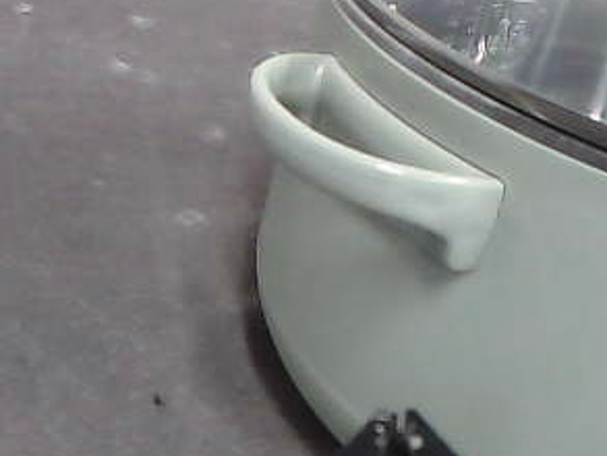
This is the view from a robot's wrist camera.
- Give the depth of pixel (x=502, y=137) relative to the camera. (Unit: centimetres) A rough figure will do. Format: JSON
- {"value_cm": 21}
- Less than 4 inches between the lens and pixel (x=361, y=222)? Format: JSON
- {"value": false}
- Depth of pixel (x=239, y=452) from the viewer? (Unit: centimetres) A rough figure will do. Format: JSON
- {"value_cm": 30}
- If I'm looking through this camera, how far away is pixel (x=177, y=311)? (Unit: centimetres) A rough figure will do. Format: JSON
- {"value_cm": 35}
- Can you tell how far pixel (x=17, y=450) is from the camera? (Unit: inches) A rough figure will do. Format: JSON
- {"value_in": 11}
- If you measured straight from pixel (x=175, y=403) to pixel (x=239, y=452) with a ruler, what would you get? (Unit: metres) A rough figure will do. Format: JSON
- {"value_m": 0.03}
